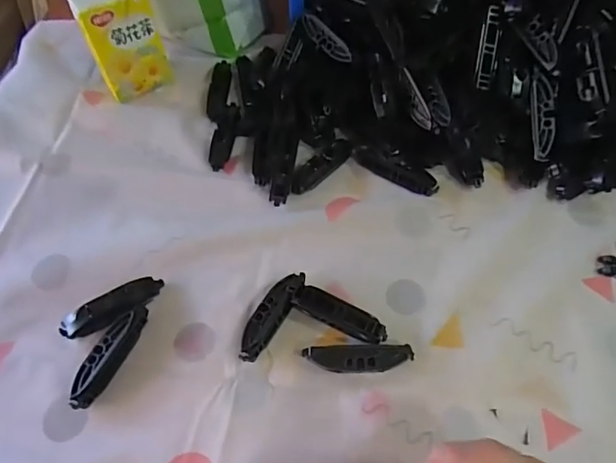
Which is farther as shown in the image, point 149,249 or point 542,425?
point 149,249

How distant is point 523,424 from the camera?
0.34m

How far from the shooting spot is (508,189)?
451 millimetres

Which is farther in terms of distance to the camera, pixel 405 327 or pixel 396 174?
pixel 396 174

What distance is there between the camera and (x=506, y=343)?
1.230ft

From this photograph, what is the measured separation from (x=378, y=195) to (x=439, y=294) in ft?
0.36

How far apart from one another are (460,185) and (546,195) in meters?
0.08

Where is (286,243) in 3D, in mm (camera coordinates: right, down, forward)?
(-19, 10, 421)

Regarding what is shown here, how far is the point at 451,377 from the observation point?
36.1 cm

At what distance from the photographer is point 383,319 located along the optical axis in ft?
1.27

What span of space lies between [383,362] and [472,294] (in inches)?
3.86

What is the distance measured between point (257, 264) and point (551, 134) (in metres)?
0.28

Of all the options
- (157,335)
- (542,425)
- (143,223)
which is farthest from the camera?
(143,223)

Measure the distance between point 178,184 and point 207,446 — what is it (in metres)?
0.23

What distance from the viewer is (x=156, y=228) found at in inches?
16.88

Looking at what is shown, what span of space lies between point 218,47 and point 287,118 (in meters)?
0.14

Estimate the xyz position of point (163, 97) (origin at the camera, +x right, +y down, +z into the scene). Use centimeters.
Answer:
(-15.5, -14.3, 51.7)

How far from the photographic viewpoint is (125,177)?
46.0 cm

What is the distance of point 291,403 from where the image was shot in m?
0.35

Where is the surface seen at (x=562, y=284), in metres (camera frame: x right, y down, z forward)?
(0.210, 0.044, 0.399)

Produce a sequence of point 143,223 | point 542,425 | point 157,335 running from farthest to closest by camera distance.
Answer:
1. point 143,223
2. point 157,335
3. point 542,425

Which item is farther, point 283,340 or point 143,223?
point 143,223

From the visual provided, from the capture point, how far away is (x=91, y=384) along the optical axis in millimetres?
354
